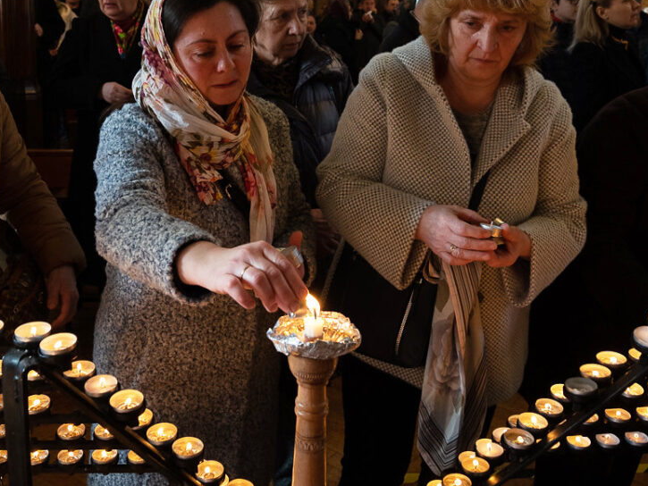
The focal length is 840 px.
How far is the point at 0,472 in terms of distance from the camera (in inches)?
46.6

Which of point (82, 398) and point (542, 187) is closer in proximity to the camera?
point (82, 398)

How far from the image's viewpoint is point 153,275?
55.0 inches

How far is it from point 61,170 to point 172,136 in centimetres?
230

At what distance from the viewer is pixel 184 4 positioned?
1.60 meters

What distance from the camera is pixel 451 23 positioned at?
190cm

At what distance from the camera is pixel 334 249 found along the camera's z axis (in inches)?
92.9

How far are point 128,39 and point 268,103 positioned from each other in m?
1.97

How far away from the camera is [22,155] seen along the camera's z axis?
2056mm

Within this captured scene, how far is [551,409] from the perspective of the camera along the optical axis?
4.60 feet

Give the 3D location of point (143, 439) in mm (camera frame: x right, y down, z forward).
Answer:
(-245, 267, 1137)

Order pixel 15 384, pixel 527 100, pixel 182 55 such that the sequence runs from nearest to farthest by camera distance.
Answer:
pixel 15 384 → pixel 182 55 → pixel 527 100

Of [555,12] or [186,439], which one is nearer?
[186,439]

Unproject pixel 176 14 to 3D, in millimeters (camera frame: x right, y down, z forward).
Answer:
(-278, -429, 1600)

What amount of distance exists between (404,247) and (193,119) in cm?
53

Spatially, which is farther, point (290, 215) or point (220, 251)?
point (290, 215)

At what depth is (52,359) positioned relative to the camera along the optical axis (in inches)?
40.4

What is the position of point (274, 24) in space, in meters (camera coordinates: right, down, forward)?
(-0.16, -0.68, 2.66)

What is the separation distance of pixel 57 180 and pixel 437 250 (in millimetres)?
2517

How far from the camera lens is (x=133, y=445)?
112 cm

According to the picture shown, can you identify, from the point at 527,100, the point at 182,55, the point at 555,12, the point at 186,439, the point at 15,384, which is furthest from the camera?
the point at 555,12

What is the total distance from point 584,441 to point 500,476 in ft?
0.66

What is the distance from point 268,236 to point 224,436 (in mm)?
446
